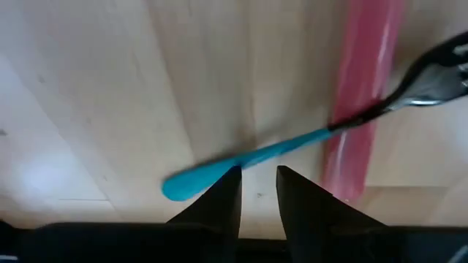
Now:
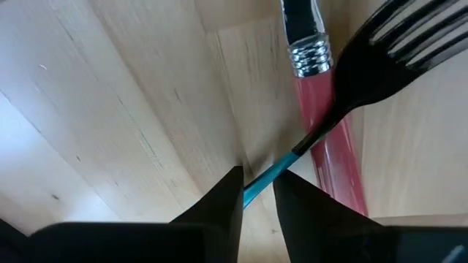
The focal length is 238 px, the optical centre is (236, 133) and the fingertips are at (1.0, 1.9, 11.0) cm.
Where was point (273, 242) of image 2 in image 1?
[255, 208]
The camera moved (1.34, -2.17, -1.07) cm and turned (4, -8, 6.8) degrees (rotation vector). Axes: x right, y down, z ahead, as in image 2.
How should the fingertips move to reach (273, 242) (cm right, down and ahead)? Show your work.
Same point in image 1: (255, 208)
Lens distortion: small
With the camera's turn undone = (255, 208) rotated by (-4, 8, -6.8) degrees = (300, 224)
Parallax in x = 300 - 273 = 27 px
Pixels from centre = 300 - 236 = 64 px
Depth = (focal length * move right - pixels from centre * move ahead) / parallax = (238 * 1.34 - 64 * (-1.07)) / 27 = (318.92 - (-68.48)) / 27 = 387.4 / 27 = 14.3 cm
Right of the camera = (x - centre x) * depth / focal length = (273 - 236) * 14.3 / 238 = 2.2 cm
Down from the camera = (y - centre y) * depth / focal length = (242 - 133) * 14.3 / 238 = 6.5 cm
From the fingertips = (right, down, depth) - fingertips = (2.2, 6.5, 14.3) - (1.0, 1.9, 11.0) = (1.2, 4.6, 3.3) cm
If I closed now, would that point be between the fingertips? no
